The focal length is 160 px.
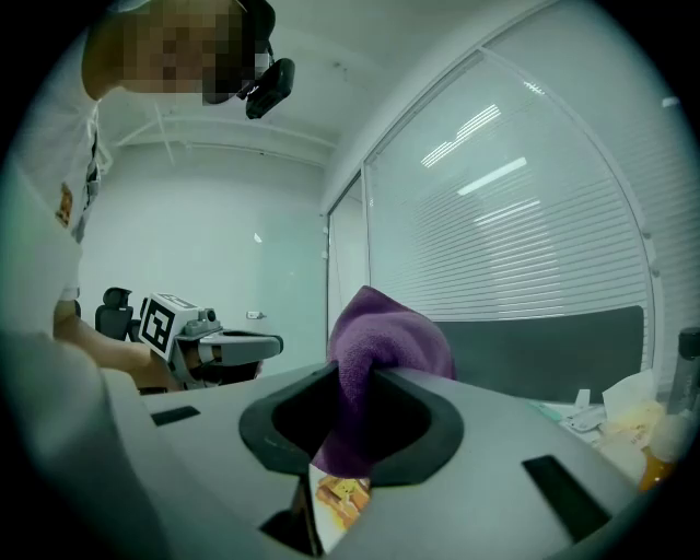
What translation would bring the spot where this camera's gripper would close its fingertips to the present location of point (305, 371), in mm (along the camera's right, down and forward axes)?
(-20, 0, -19)

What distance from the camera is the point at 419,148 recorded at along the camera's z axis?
79.3cm

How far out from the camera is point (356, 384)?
8.8 centimetres

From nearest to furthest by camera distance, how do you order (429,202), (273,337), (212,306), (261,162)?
1. (273,337)
2. (429,202)
3. (212,306)
4. (261,162)

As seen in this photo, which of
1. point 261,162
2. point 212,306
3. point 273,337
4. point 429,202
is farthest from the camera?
point 261,162

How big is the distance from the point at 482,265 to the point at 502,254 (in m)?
0.081

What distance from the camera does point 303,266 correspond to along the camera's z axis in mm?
1972

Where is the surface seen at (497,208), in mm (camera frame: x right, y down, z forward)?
(527, -261, 457)

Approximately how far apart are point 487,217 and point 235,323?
2.238 meters

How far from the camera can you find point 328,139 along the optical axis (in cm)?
203.8

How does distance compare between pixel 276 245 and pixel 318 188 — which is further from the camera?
pixel 318 188

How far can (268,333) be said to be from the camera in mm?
1731

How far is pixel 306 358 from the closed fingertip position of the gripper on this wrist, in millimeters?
2030

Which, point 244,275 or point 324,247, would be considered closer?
point 244,275

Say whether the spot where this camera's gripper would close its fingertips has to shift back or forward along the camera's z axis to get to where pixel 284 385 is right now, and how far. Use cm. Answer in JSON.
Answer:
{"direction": "back", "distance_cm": 3.7}

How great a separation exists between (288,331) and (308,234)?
1.227m

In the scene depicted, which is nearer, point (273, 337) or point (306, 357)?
point (273, 337)

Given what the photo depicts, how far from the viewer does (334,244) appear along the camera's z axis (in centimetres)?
205.0

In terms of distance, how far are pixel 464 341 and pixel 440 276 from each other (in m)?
0.292

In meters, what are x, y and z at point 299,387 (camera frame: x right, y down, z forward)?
(-0.025, 0.052, 0.069)

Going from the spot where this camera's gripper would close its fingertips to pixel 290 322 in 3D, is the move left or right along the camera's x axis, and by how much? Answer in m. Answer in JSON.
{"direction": "left", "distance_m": 0.709}

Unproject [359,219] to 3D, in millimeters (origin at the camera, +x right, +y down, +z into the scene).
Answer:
(77, -611, 1594)

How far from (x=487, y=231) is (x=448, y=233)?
16.9 cm

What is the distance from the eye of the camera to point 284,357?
5.763 ft

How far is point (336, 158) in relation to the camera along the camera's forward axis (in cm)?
198.1

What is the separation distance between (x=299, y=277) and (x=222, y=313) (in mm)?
986

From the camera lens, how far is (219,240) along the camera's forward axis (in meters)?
1.647
